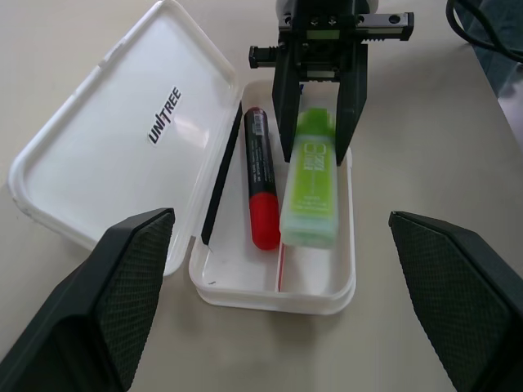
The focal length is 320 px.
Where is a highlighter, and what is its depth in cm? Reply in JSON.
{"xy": [311, 179], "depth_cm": 16.7}
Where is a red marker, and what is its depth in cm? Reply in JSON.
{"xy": [261, 175], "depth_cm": 21.4}
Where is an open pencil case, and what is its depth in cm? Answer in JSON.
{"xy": [330, 296], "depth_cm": 17.0}
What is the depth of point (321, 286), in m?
0.182
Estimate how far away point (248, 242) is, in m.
0.206
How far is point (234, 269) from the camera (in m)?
0.196
